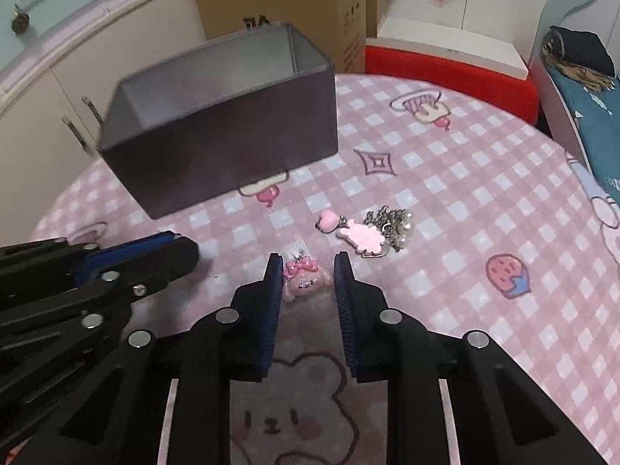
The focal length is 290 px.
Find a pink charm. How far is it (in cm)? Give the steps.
Location: (367, 239)
Edge pixels: (346, 222), (382, 253)
Size in the image = √((382 - 346)² + (253 - 222)²) = 48 px
Real size ≈ 2.7 cm
Distance = focal length · real size / size in the image = 290 · 2.7 / 48 = 16.3 cm
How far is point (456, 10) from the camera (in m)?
1.027
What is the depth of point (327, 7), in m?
0.622
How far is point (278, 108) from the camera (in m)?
0.155
